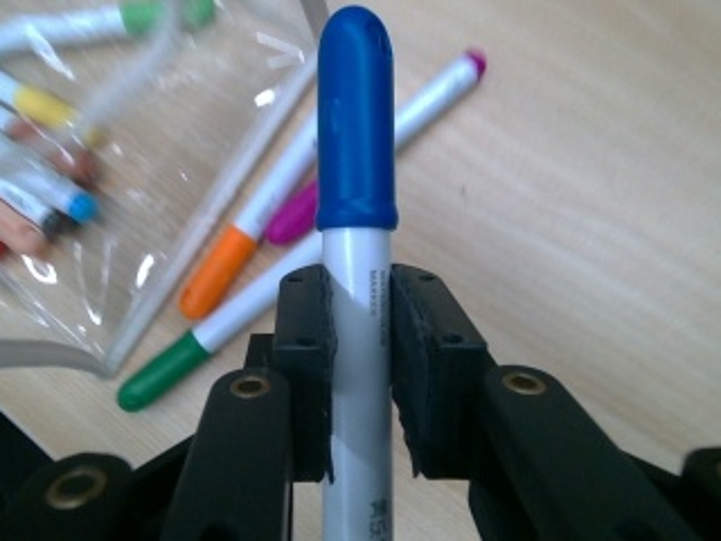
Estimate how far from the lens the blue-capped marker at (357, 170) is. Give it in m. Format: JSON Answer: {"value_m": 0.104}
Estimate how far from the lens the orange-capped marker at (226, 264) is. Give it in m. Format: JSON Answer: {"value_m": 0.223}
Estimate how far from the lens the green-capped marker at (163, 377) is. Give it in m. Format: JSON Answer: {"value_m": 0.213}
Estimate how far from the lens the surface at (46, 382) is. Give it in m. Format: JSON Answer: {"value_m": 0.224}
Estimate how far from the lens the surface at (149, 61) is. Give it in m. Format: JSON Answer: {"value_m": 0.254}
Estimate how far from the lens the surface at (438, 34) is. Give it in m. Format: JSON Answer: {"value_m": 0.257}
